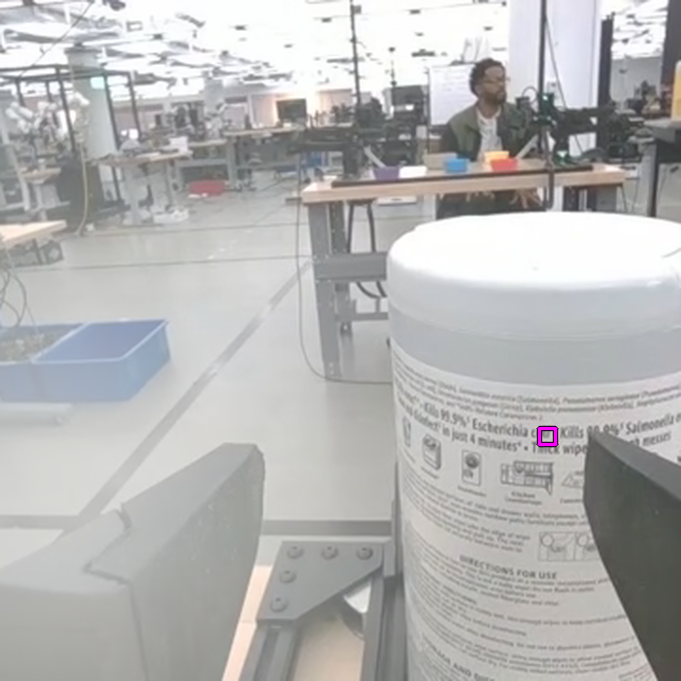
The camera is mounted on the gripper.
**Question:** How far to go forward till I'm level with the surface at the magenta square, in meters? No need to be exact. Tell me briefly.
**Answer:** 0.06 meters or so.

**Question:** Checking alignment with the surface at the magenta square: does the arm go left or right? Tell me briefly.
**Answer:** Should be right.

